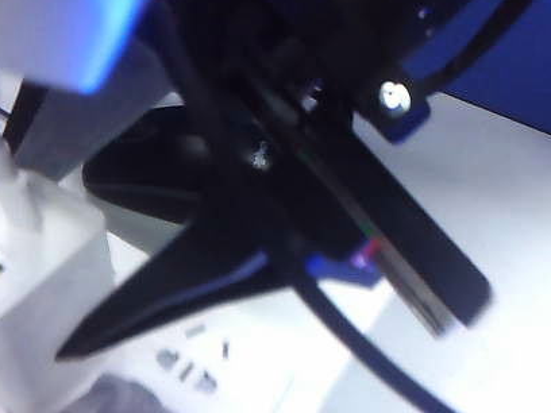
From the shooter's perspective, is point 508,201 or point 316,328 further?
point 508,201

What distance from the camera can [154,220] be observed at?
0.999ft

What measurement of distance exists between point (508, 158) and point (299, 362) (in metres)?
0.275

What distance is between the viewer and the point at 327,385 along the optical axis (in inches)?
10.10

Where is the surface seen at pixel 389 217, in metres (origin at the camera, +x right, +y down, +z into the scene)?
(0.025, 0.003, 0.133)

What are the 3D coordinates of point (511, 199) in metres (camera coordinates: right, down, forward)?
(0.166, -0.005, 0.425)

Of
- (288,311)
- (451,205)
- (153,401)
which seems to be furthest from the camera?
(451,205)

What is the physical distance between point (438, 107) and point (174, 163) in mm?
276

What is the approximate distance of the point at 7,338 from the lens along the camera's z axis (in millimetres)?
163

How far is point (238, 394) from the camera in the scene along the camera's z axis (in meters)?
0.247

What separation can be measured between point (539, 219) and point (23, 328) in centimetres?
35.0

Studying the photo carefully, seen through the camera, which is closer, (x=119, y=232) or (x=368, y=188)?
(x=368, y=188)

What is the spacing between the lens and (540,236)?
1.317 ft

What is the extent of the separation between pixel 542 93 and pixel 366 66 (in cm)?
37.4

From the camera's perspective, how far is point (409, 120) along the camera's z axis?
5.63 inches

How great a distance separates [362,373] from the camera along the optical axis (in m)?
0.324

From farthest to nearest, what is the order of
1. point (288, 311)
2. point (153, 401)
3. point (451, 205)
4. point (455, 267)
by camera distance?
point (451, 205) → point (288, 311) → point (153, 401) → point (455, 267)

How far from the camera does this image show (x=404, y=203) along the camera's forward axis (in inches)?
5.27

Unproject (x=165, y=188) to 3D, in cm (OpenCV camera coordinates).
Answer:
(-5.0, -0.8, 28.2)

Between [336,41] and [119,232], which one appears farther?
[119,232]

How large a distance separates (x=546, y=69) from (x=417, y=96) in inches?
14.04

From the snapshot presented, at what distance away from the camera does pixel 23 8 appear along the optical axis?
77 mm

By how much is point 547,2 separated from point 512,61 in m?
0.050
